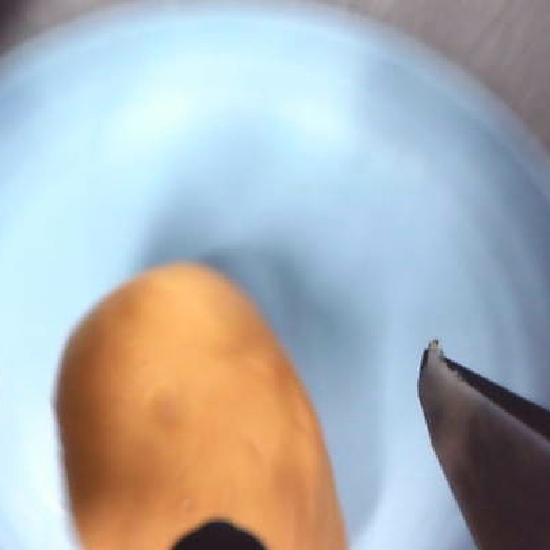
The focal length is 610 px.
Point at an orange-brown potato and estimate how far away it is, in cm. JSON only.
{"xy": [190, 428], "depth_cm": 12.6}
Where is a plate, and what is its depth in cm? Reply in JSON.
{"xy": [281, 141], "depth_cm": 18.8}
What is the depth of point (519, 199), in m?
0.168
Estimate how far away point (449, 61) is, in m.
0.195
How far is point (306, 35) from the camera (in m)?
0.175
